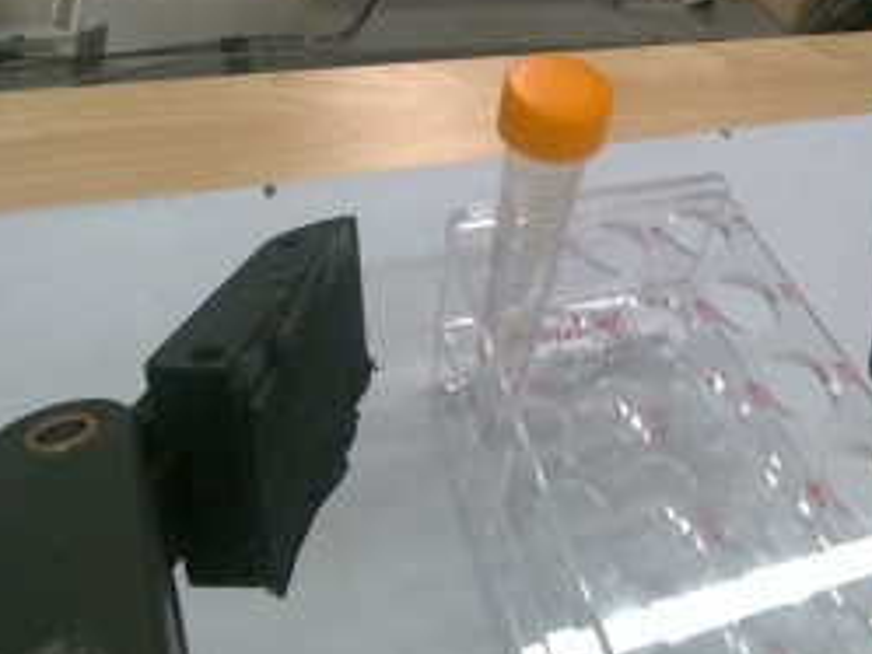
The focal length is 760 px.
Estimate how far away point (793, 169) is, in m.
0.339
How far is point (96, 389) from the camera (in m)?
0.216
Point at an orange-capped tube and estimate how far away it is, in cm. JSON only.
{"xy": [555, 92], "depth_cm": 14.1}
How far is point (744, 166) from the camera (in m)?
0.335
